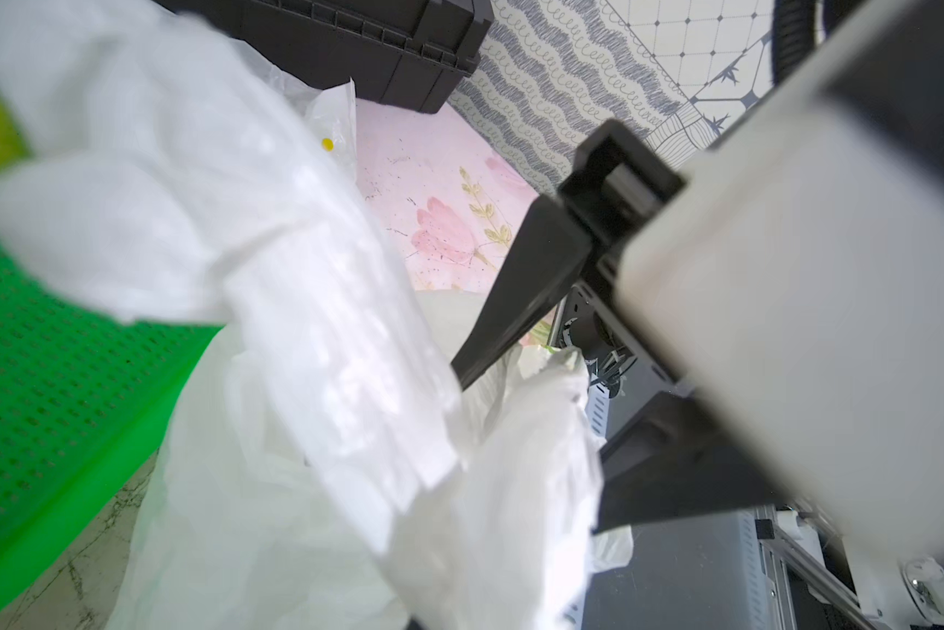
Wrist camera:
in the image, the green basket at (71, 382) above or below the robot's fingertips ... above
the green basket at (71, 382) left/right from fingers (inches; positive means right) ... -11.0
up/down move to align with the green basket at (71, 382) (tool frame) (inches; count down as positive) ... 3.1
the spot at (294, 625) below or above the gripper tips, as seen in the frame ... below
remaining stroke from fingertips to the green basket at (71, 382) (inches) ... 5.4
